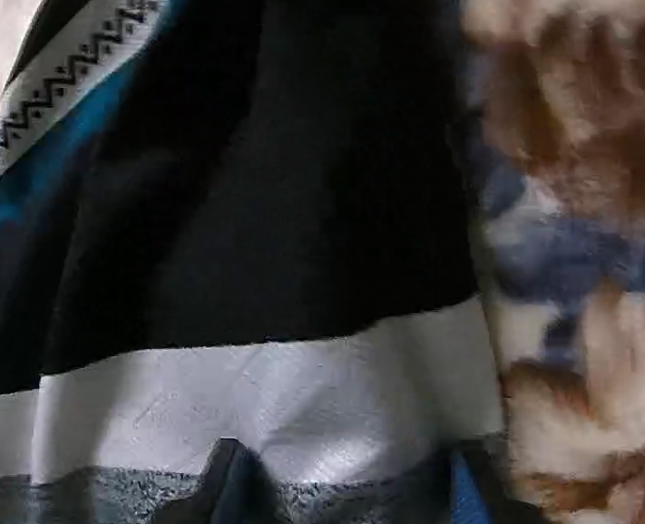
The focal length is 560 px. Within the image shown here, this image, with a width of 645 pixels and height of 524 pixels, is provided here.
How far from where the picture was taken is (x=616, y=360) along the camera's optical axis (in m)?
0.095

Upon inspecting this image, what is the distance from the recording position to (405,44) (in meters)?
0.111

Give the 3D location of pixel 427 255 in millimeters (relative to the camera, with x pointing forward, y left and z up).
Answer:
(107, -21, 1)

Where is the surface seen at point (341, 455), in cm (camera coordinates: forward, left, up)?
(10.2, -0.4, -3.7)

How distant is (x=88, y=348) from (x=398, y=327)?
0.077 meters

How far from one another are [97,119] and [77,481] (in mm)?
107

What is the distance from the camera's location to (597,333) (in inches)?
3.86

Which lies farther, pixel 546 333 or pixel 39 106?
pixel 39 106

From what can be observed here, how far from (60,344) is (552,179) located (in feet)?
0.401

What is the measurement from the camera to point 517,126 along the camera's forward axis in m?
0.107

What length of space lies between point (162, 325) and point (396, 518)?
6.7cm

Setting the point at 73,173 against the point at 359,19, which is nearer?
the point at 359,19

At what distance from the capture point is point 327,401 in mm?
103

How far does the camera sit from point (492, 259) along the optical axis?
0.374 feet

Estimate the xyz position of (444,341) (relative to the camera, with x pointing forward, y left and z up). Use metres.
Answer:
(0.107, -0.024, -0.016)

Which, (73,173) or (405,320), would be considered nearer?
(405,320)

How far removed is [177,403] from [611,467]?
95mm

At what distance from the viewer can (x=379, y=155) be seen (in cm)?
10.6

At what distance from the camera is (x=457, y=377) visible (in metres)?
0.108

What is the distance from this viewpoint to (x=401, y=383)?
103 millimetres

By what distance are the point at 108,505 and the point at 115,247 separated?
6.5 centimetres
